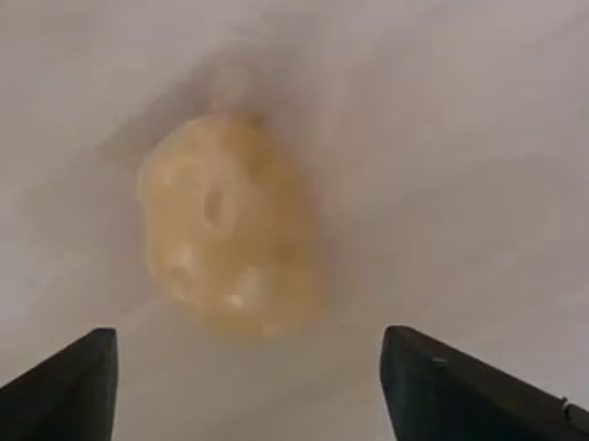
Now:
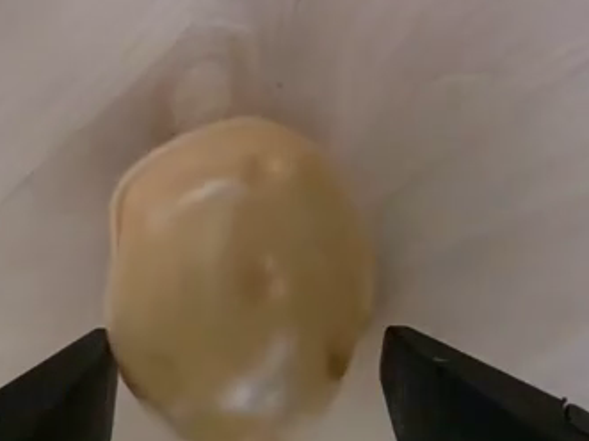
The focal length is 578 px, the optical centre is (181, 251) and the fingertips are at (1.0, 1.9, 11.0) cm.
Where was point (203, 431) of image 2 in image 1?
[214, 320]
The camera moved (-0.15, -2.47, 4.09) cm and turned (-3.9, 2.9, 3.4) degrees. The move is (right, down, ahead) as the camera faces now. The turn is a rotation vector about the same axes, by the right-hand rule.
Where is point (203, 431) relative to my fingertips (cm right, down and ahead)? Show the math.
Match in image 1: (214, 320)
Lens distortion: small
With the camera's turn undone = (214, 320) rotated by (3.9, -2.9, -3.4) degrees = (187, 279)
Disparity in y = 279 - 431 = -152 px
Pixels from centre = 279 - 251 = 28 px
Depth = (focal length * move down - pixels from centre * move ahead) / disparity = (578 * (-2.47) - 28 * 4.09) / (-152) = (-1427.66 - 114.52) / (-152) = -1542.18 / (-152) = 10.1 cm
Right of the camera = (x - centre x) * depth / focal length = (203 - 181) * 10.1 / 578 = 0.4 cm
Down from the camera = (y - centre y) * depth / focal length = (431 - 251) * 10.1 / 578 = 3.1 cm
From the fingertips = (right, down, depth) - fingertips = (0.4, 3.1, 10.1) - (1.0, 1.9, 11.0) = (-0.6, 1.2, -0.9) cm
Would closing now pinch that exact spot? yes
